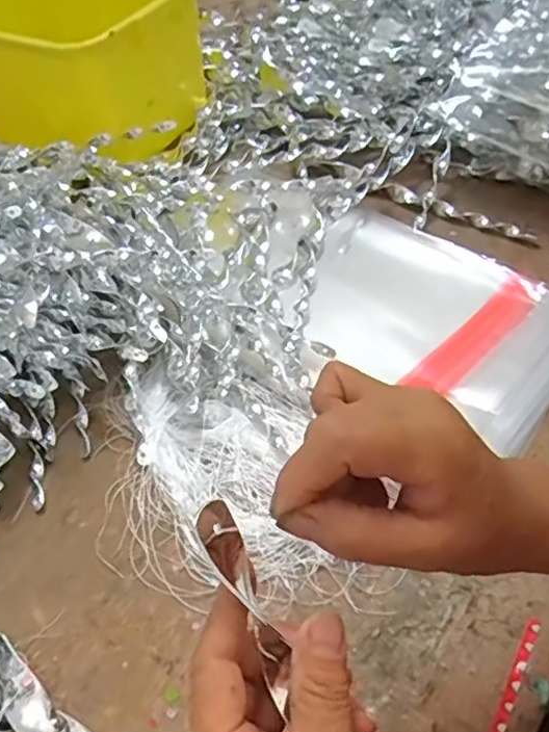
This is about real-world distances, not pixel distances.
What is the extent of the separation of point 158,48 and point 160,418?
493 mm

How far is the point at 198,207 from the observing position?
2.165 feet

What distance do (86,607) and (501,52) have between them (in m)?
0.649

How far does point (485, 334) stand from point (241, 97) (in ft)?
1.807

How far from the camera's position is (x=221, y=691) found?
23.2cm

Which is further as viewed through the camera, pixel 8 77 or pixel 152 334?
pixel 8 77

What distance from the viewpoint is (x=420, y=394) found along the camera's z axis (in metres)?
0.266

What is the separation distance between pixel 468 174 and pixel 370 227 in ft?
0.527

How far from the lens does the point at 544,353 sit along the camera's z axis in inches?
21.21

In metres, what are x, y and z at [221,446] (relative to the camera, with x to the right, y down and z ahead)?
(-0.041, 0.063, 0.486)

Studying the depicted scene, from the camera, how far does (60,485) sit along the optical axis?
19.15 inches

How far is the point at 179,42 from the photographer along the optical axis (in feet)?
2.545

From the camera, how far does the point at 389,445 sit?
0.748ft

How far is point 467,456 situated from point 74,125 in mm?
727

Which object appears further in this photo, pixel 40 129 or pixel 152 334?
pixel 40 129

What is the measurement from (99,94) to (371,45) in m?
0.406

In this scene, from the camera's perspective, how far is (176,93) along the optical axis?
0.809 meters

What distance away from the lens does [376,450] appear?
22.8 cm

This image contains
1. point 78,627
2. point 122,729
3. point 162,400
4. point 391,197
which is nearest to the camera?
point 122,729

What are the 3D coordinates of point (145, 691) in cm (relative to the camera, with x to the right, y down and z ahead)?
(-7.9, 19.8, 37.9)

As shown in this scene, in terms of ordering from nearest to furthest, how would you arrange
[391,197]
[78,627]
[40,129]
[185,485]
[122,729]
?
1. [122,729]
2. [78,627]
3. [185,485]
4. [391,197]
5. [40,129]

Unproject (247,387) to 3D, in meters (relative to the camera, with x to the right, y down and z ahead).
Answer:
(-0.023, 0.018, 0.541)

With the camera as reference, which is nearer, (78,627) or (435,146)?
(78,627)
